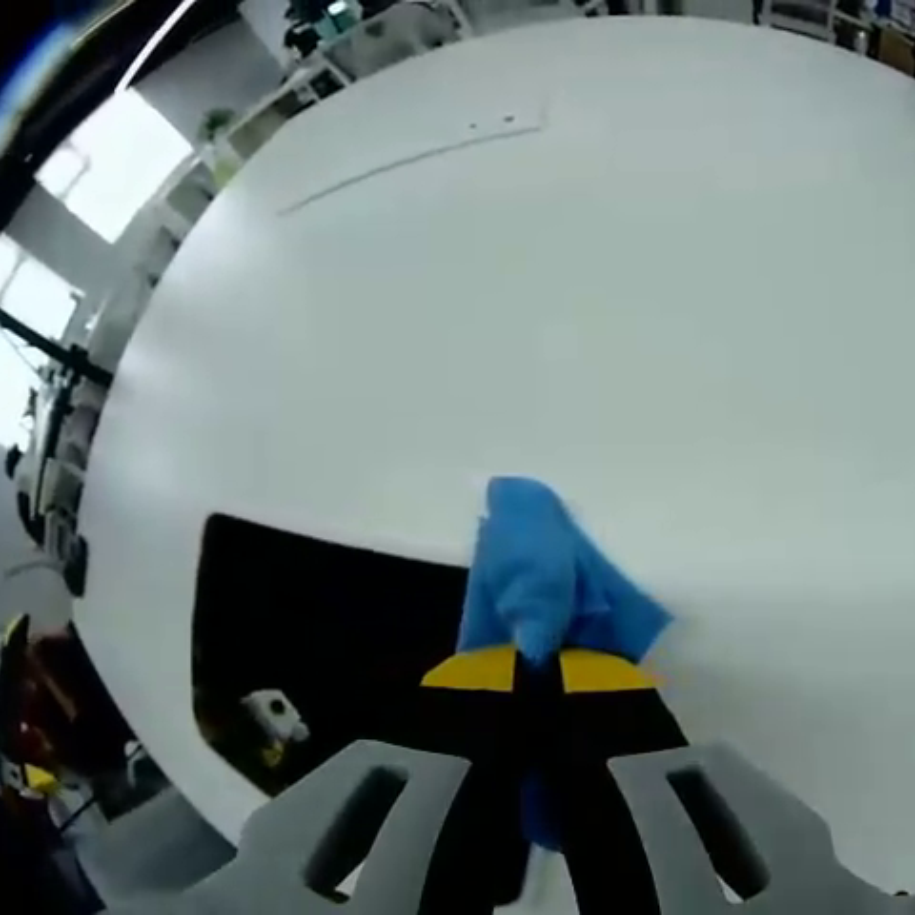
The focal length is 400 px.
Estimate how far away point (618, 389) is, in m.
0.153
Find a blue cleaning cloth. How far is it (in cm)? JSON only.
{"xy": [544, 591], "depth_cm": 10.3}
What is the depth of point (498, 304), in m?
0.183
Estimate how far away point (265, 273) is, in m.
0.279
